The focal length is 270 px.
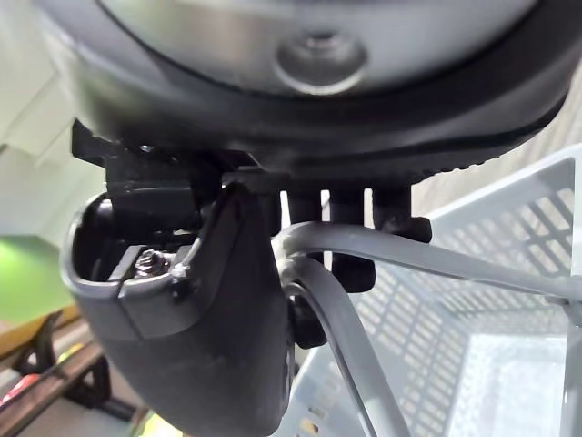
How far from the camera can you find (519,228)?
246 millimetres

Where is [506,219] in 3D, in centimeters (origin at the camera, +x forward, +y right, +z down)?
(24.9, 19.0, -0.2)

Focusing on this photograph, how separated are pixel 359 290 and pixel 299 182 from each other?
0.215 ft

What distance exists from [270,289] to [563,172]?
0.834 feet

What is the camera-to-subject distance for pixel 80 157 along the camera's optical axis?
64 mm

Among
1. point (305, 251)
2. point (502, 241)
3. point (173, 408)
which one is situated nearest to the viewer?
point (173, 408)

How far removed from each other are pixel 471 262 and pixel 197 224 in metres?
0.114

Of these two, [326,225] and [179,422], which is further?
[326,225]

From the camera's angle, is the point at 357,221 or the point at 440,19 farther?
the point at 357,221

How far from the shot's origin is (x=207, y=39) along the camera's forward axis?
4.1 centimetres

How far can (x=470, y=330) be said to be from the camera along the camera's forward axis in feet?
1.117

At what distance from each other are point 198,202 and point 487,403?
1.238 feet

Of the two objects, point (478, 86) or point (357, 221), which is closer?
point (478, 86)

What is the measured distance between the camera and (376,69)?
46mm

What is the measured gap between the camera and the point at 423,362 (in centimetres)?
32.0

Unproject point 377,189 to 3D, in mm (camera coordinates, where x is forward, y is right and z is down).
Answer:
(109, 32, -13)

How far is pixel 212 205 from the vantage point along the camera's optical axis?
0.203 ft

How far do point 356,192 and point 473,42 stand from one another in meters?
0.072

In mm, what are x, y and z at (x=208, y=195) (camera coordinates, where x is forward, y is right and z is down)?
(64, -20, -6)

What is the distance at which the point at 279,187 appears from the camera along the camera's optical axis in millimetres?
88

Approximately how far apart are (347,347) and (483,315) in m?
0.308

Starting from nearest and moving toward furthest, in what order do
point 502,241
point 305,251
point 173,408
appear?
point 173,408, point 305,251, point 502,241

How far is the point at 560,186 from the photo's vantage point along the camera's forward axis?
20.8 centimetres
